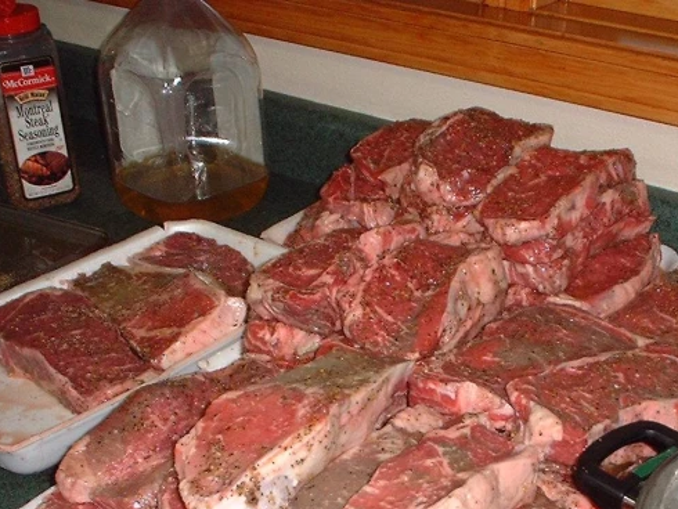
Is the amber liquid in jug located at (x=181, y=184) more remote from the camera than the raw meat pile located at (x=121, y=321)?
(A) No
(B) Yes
B
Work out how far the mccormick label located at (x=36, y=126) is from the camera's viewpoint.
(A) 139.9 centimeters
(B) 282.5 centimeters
A
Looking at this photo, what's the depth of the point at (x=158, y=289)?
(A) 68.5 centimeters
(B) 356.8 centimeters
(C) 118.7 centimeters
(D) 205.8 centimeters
C
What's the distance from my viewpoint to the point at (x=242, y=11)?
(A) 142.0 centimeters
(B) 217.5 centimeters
A
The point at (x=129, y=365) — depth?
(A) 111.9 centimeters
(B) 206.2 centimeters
A
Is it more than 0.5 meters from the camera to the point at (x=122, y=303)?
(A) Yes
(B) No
A
